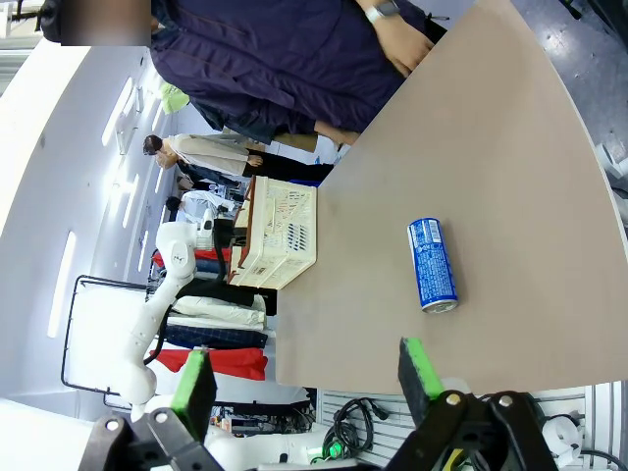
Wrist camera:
Say the depth of the blue can. (Unit: inches) Round it. Reply in plain English.
From the viewpoint of this photo, the blue can is 18 inches away.
Say the depth of the basket. (Unit: inches) Round it. Reply in plain English.
From the viewpoint of this photo, the basket is 40 inches away.
Is the basket's width bigger than 20 inches? Yes or no?
no
What is the maximum extent of the blue can in inches? Round it. Reply in plain English.
The maximum extent of the blue can is roughly 5 inches.
